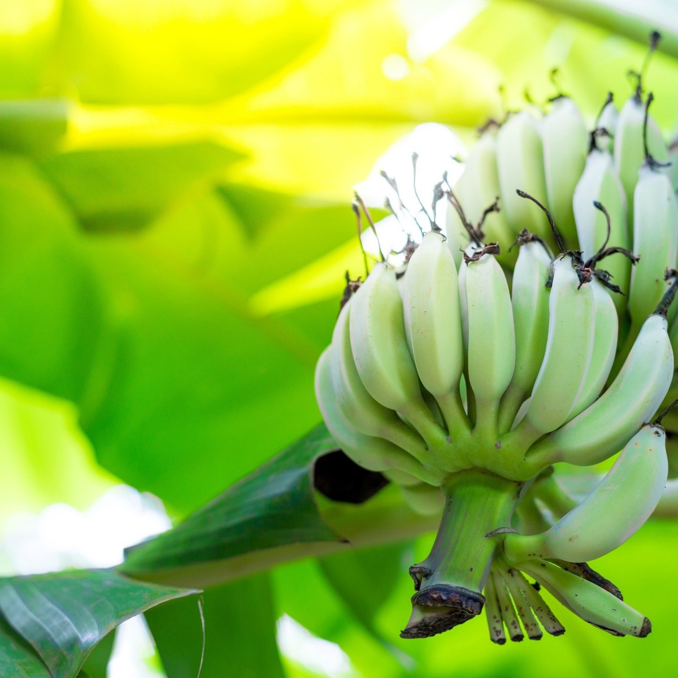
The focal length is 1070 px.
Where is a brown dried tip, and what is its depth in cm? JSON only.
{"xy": [441, 610], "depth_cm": 62.0}
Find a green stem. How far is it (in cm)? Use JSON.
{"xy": [460, 552], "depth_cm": 64.2}
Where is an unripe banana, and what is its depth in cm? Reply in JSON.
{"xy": [435, 326], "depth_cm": 67.1}
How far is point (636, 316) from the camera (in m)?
0.770
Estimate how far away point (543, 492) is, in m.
0.780
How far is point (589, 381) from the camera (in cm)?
67.1
